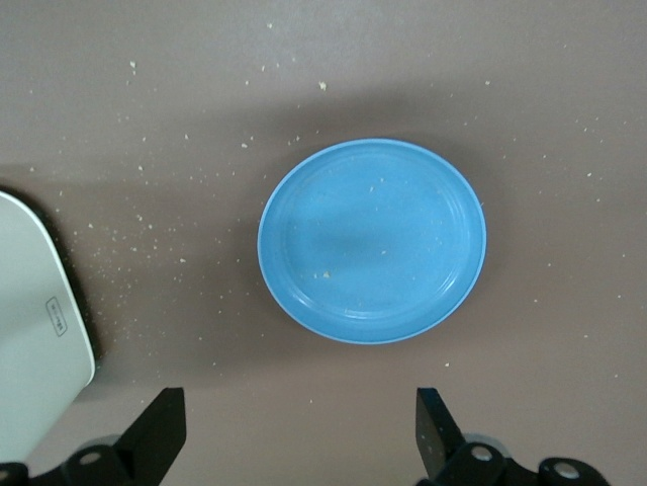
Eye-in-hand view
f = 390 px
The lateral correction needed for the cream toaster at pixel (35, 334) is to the left.
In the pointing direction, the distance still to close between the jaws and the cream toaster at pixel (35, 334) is 0.163 metres.
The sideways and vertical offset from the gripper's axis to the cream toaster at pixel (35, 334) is 0.237 metres to the left and 0.026 metres down.
